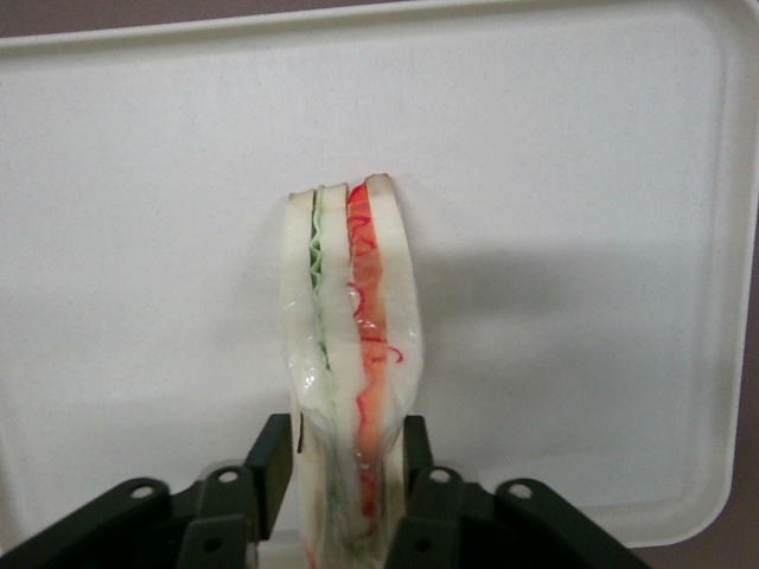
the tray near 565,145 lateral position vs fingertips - Right 3.7 inches
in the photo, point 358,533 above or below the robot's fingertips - Below
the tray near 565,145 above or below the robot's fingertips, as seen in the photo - Above
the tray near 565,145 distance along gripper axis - 2.3 inches
